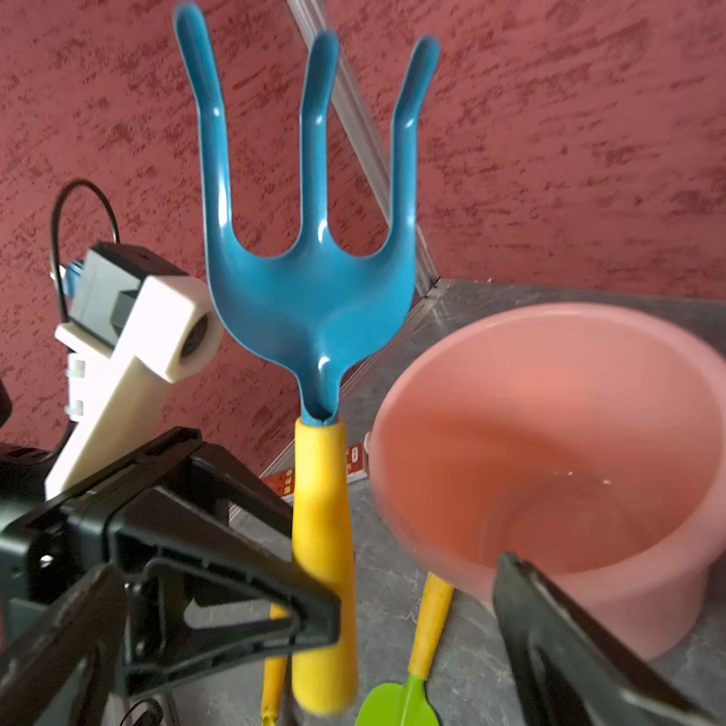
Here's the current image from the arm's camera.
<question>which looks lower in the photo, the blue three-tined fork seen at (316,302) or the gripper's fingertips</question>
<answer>the gripper's fingertips</answer>
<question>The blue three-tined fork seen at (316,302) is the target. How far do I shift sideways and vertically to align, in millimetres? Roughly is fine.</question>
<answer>right by 3 and up by 41</answer>
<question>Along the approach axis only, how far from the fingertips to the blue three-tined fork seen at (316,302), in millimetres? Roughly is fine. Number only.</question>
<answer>70</answer>
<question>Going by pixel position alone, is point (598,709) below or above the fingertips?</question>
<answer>below</answer>
